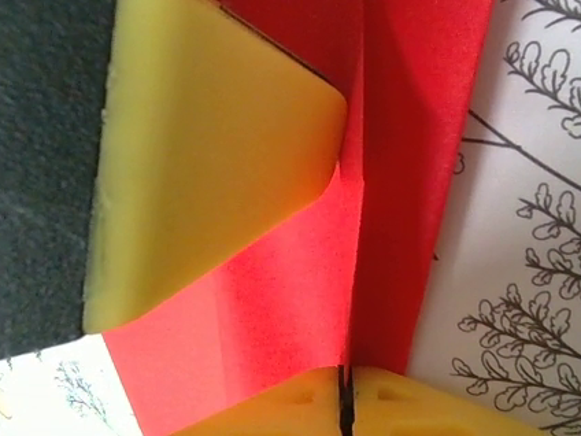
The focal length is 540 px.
> Under 15 centimetres from the camera, the point at column 418, row 122? Answer yes or no.
yes
> Does the point at column 443, row 359 sit beyond the 15 centimetres mark from the camera? Answer yes or no.
no
> What's the camera's distance to the point at column 32, row 137? Answer in a sentence.
The point at column 32, row 137 lies at roughly 4.5 centimetres from the camera.
> So how far away from us is the point at column 233, row 226 in this picture? Answer in a sentence.
The point at column 233, row 226 lies at roughly 6.4 centimetres from the camera.
